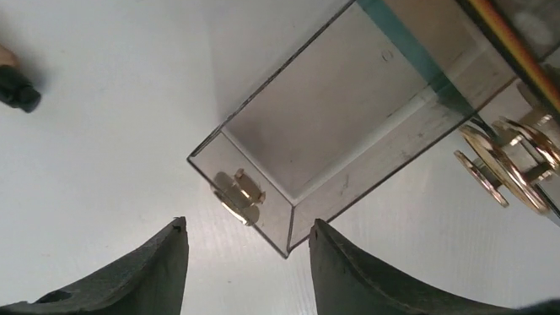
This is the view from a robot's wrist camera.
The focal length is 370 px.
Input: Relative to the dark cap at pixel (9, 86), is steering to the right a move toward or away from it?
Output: Away from
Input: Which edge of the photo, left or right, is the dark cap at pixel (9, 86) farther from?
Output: Right
